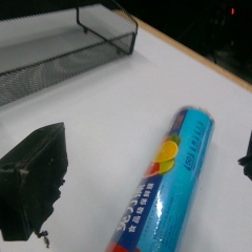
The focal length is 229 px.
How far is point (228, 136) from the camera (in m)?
0.358
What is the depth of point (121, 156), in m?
0.299
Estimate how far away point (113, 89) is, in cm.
38.8
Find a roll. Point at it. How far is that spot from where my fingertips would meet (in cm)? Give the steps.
Where the fingertips would meet: at (151, 139), depth ≈ 11.2 cm
Roll: at (171, 182), depth ≈ 21.6 cm
Forward = object depth - fingertip depth = 21.6 - 11.2 = 10.4 cm
Right of the fingertips ≈ 2.8 cm
Down from the fingertips ≈ 4.7 cm
Distance = sqrt(forward^2 + right^2 + down^2) = sqrt(10.4^2 + 2.8^2 + 4.7^2) = 11.8 cm
